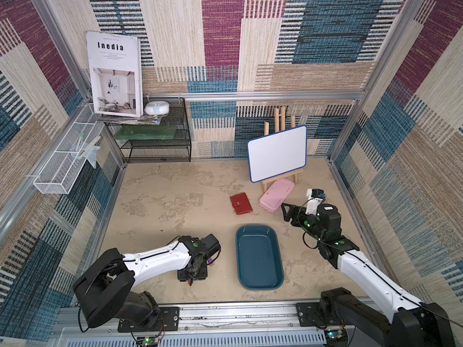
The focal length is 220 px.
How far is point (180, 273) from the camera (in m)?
0.745
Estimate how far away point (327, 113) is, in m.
1.061
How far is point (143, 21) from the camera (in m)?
0.748
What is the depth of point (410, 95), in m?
0.751
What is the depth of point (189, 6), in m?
0.715
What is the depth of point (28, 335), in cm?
64.7
